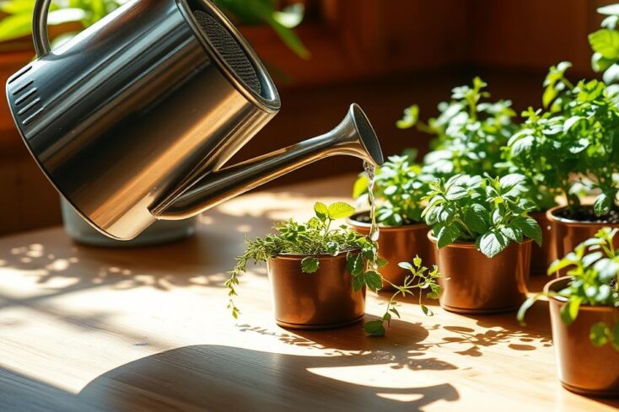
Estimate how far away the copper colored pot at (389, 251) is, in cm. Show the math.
Endpoints: (363, 211), (401, 285)
True size: about 6.2 cm
Apparent size = sqrt((401 - 363)^2 + (285 - 211)^2) = 83 px
Focal length: about 1950 px
Distance from the camera = focal length * true size / apparent size = 1950 * 6.2 / 83 = 145.7 cm
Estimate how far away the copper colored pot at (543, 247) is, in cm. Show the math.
Endpoints: (542, 210), (539, 276)
True size: about 5.1 cm
Apparent size = sqrt((542 - 539)^2 + (276 - 210)^2) = 66 px
Distance from the camera = focal length * true size / apparent size = 1950 * 5.1 / 66 = 150.7 cm
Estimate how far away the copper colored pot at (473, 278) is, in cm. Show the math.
Endpoints: (430, 241), (531, 241)
True size: about 7.2 cm
Apparent size = 531 - 430 = 101 px
Distance from the camera = focal length * true size / apparent size = 1950 * 7.2 / 101 = 139.0 cm
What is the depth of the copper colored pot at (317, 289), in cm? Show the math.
Endpoints: (271, 291), (366, 291)
True size: about 6.6 cm
Apparent size = 366 - 271 = 95 px
Distance from the camera = focal length * true size / apparent size = 1950 * 6.6 / 95 = 135.5 cm
